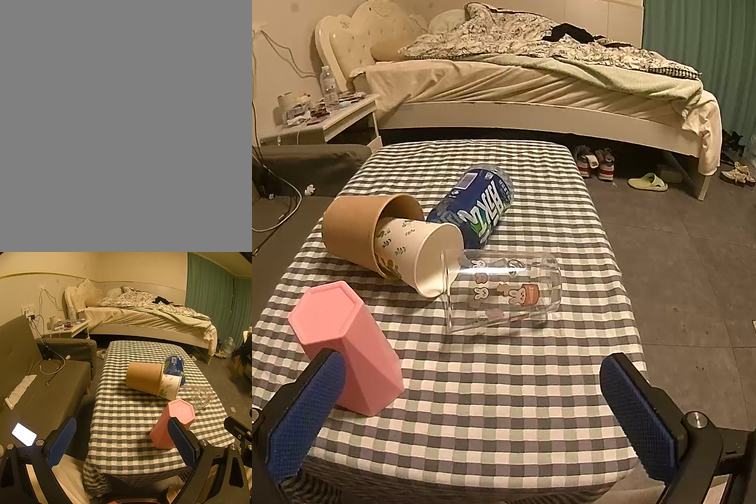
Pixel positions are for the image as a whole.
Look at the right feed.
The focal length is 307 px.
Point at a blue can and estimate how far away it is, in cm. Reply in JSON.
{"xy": [475, 209], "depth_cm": 30.5}
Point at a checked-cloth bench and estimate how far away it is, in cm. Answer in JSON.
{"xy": [475, 403], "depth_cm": 22.1}
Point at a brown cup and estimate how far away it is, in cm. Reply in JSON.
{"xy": [360, 229], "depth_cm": 27.5}
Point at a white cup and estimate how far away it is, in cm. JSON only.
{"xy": [420, 256], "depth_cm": 26.1}
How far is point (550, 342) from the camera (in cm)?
25.8
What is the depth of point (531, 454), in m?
0.187
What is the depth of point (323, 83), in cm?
102.5
